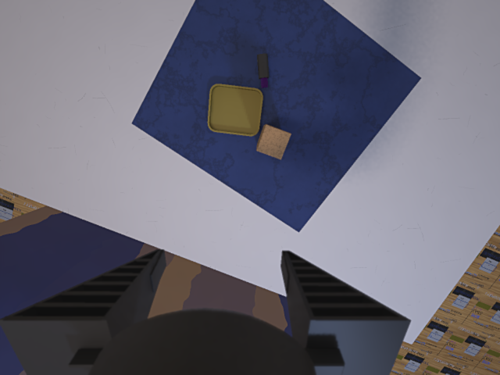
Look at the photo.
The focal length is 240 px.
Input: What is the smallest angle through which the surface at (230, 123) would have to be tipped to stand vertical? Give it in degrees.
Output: 90°
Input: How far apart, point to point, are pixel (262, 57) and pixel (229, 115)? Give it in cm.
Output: 11 cm
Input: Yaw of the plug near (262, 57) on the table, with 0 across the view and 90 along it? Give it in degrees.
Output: 84°
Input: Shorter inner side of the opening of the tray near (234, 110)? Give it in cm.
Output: 7 cm
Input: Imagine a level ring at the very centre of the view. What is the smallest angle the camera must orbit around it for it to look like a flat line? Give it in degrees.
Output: 76°
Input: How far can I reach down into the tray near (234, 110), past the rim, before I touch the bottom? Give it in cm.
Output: 1 cm
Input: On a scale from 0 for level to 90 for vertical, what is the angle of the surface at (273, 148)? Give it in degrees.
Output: 0°
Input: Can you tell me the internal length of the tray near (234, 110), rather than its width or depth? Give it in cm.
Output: 9 cm
